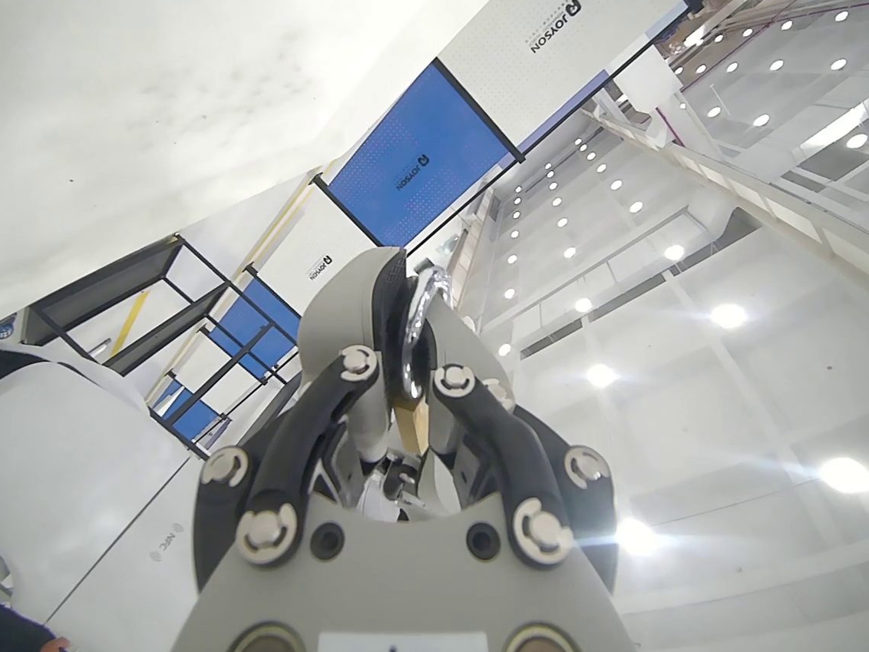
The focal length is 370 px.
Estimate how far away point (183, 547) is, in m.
0.384
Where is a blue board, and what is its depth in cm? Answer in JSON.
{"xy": [432, 144], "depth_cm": 315.4}
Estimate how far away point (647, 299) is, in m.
9.097
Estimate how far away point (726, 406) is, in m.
7.077
